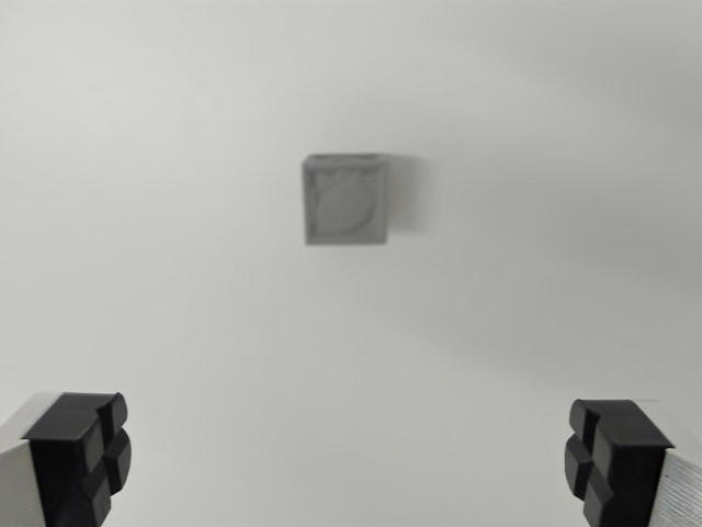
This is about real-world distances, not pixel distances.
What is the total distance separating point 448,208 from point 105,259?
25.3 centimetres

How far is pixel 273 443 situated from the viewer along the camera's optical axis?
1.490 feet

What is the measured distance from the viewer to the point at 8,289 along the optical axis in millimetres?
416

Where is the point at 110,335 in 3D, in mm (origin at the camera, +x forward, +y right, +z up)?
(427, -191, -54)

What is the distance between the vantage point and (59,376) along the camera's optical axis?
1.432 ft

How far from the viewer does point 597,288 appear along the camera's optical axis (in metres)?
0.419

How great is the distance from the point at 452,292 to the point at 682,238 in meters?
0.171

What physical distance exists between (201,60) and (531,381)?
13.34 inches

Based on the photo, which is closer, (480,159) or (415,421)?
(480,159)

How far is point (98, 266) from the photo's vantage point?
1.352 feet

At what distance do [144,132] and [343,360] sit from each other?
0.221 m

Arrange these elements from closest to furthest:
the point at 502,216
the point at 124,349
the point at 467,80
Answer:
the point at 467,80, the point at 502,216, the point at 124,349

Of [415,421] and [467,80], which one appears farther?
[415,421]

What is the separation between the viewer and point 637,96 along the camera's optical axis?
38.2 centimetres

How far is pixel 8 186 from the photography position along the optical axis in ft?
1.298

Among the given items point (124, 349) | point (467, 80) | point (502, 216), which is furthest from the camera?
point (124, 349)

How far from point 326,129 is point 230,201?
0.086 metres

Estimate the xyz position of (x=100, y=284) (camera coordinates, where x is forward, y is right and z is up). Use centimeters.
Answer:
(41.6, -19.3, -1.5)

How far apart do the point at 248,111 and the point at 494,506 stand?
37.4cm

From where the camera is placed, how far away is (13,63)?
1.224ft

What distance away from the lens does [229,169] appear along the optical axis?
394mm

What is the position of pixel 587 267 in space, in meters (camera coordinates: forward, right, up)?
(0.415, 0.169, -0.002)

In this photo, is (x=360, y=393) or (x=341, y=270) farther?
(x=360, y=393)
